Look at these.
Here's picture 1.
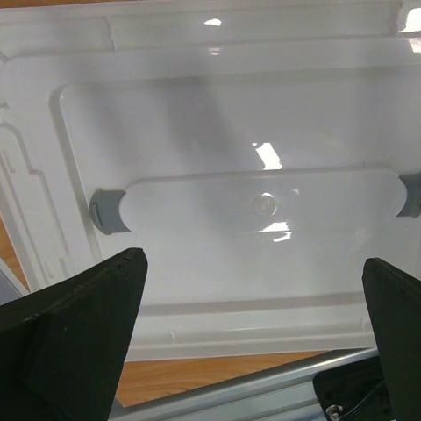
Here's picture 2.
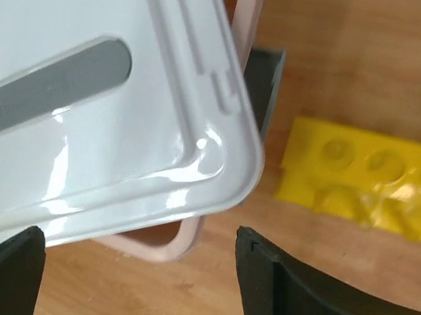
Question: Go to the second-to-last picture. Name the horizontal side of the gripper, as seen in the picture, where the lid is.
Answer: Right

